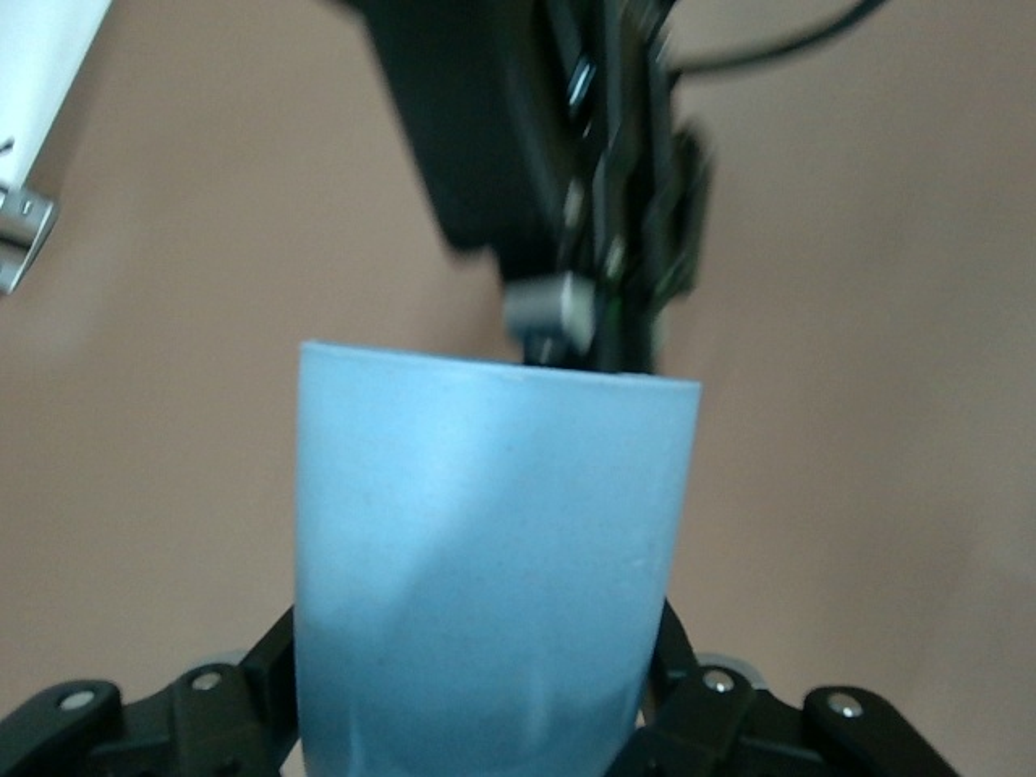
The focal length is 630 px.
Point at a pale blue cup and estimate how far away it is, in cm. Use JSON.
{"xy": [488, 522], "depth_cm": 12.5}
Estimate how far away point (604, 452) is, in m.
0.12
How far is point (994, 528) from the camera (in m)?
0.50
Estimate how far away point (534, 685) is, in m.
0.13
